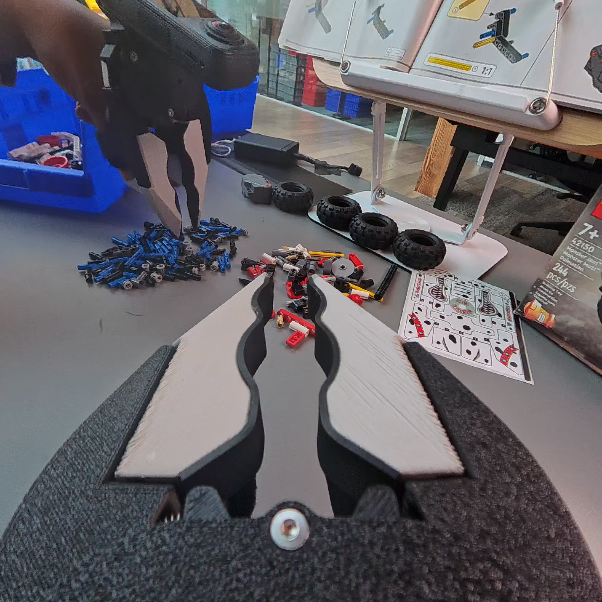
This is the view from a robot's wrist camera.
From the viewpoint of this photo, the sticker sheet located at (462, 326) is 30.8 cm away.
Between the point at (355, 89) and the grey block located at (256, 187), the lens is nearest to the point at (355, 89).
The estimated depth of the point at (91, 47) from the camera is 25.2 cm.
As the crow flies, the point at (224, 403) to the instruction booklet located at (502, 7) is 38.8 cm.
